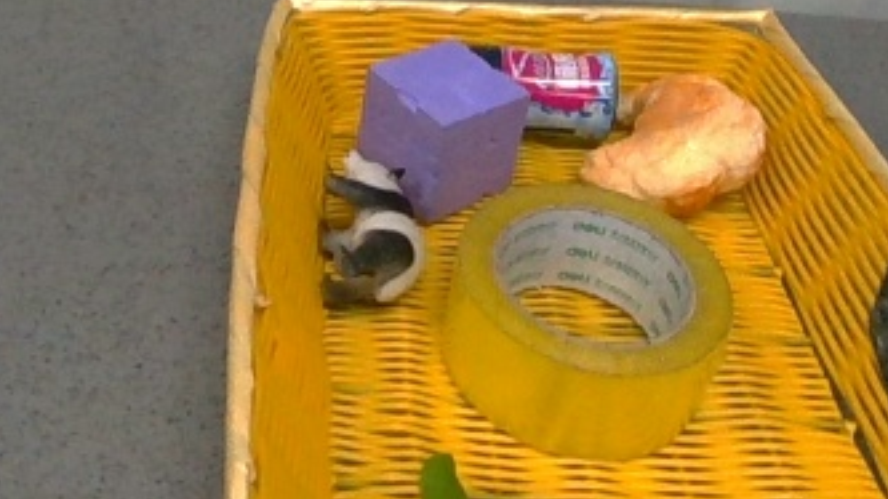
<question>Work out how far the gripper fingertips are from the tape. Give it in millimetres.</question>
<answer>321</answer>
